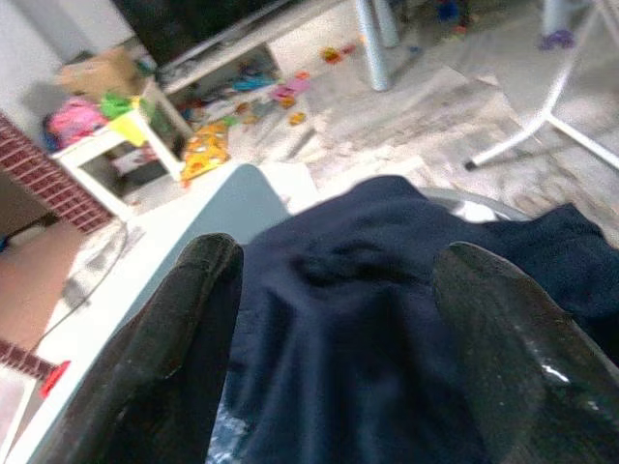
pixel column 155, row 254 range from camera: 39.1 centimeters.
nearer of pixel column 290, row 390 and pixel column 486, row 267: Pixel column 486, row 267.
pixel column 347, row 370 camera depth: 16.2 centimeters.
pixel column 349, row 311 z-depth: 17.1 centimeters.
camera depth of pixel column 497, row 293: 7.3 centimeters.
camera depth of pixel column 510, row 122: 121.5 centimeters.
